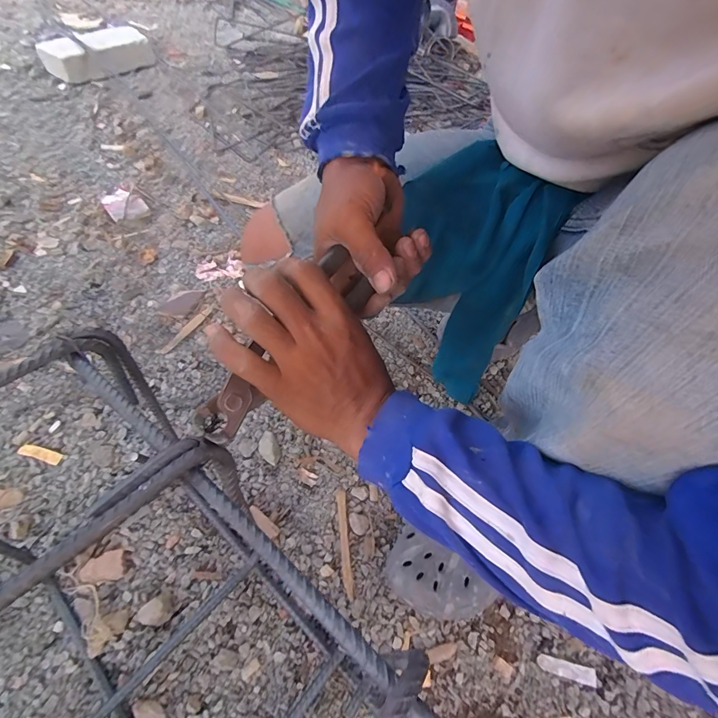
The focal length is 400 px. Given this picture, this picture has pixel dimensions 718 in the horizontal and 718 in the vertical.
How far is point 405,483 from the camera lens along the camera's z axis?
23.4cm

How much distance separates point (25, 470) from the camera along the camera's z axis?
1.644 feet

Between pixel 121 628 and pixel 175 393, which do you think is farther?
pixel 175 393

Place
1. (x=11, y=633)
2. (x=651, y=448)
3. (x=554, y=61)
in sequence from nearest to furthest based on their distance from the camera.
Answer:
(x=651, y=448) → (x=554, y=61) → (x=11, y=633)

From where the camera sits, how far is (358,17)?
0.287 meters

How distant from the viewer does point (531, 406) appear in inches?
10.47

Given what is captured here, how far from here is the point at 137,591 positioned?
42.6 cm

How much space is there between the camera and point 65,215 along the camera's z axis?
85.2 centimetres

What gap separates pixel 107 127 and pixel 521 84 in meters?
1.294

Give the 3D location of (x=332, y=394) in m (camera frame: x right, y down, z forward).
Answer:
(-0.018, 0.023, 0.258)

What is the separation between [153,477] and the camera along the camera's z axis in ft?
0.764

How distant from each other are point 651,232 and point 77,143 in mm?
1362

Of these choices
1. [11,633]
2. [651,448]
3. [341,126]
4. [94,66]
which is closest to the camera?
[651,448]

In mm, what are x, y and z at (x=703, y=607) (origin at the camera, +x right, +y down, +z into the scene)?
(122, 88, 140)

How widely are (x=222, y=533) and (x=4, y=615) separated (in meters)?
0.220

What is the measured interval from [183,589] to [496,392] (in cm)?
47.8

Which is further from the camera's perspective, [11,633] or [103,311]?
[103,311]

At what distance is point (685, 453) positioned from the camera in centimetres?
14.7

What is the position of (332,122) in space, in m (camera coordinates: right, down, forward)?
(-0.020, -0.176, 0.294)

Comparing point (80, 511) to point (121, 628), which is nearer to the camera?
point (121, 628)

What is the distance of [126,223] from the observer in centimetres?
81.8

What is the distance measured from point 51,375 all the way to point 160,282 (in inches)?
9.23

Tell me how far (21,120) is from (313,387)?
1.409 meters
